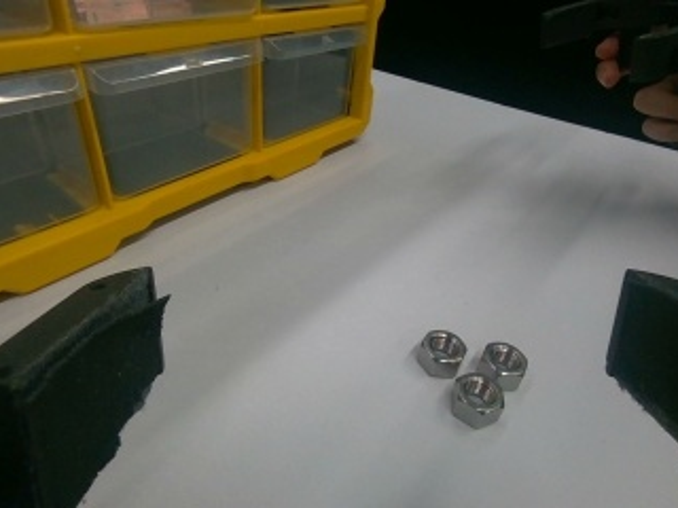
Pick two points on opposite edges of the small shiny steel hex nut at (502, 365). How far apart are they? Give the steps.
Physical size ≈ 1.9 cm
Edges: (493, 378), (516, 348)
Apparent size = √((516 − 493)² + (378 − 348)²) = 38 px
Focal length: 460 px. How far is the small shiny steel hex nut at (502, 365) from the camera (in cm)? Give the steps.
Distance from the camera = focal length × physical size ÷ apparent size = 460 × 1.9 ÷ 38 = 23.0 cm
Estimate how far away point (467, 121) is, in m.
0.523
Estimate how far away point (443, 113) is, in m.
0.537
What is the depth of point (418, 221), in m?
0.342
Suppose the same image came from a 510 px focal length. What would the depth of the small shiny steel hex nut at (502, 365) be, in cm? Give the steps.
Distance from the camera = focal length × physical size ÷ apparent size = 510 × 1.9 ÷ 38 = 25.5 cm
